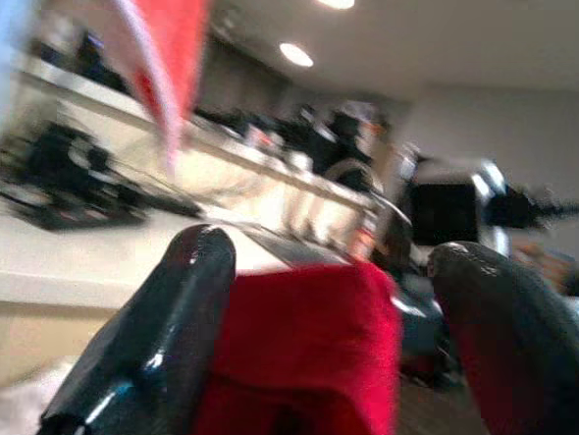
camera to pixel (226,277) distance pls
~8.7 cm.
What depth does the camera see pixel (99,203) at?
~82.9 cm.
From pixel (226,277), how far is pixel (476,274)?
~5.3 cm.
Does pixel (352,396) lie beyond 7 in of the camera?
No.
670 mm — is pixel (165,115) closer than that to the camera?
Yes.
